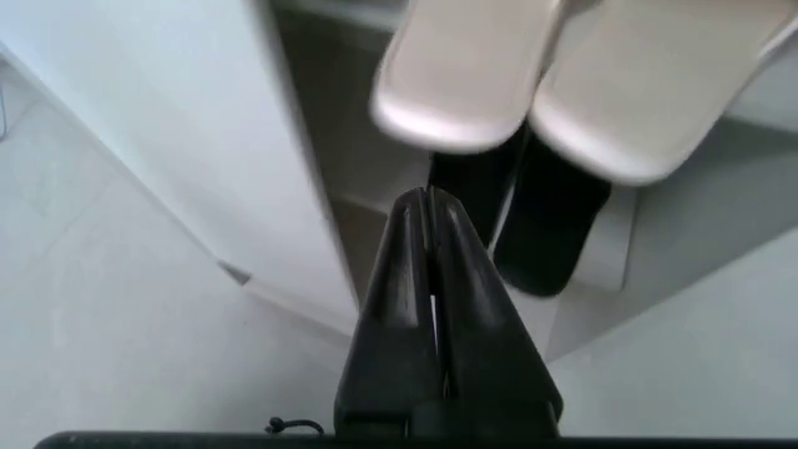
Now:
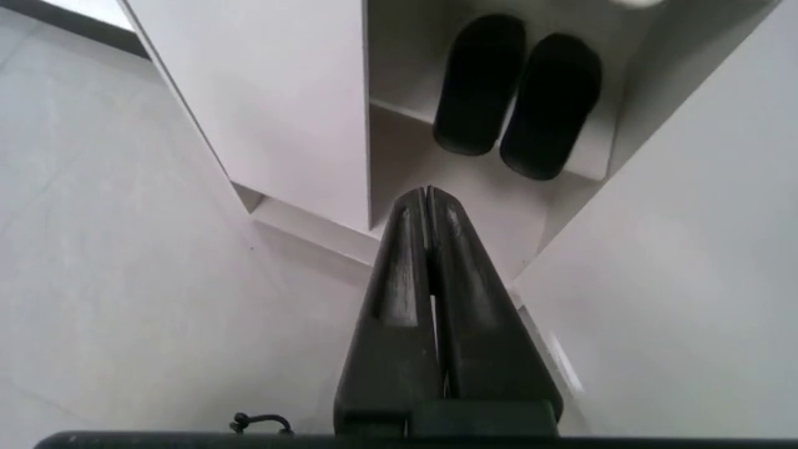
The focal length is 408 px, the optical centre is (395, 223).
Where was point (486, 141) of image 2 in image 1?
[483, 239]
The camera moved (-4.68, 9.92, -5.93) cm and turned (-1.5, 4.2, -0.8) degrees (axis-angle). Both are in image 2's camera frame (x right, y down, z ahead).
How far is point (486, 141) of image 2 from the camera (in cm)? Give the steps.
Match in image 1: (483, 239)
Lens distortion: small
Corrected for the turn = (483, 239) rotated by (1.5, -4.2, 0.8) degrees = (452, 229)
Disparity in y = 229 - 141 = 88 px
Pixels from centre = 229 - 223 = 6 px
Depth = (focal length · move down - pixels from centre · move ahead) / disparity = (408 · 9.92 - 6 · (-5.93)) / 88 = (4047.36 - (-35.58)) / 88 = 4082.94 / 88 = 46.4 cm
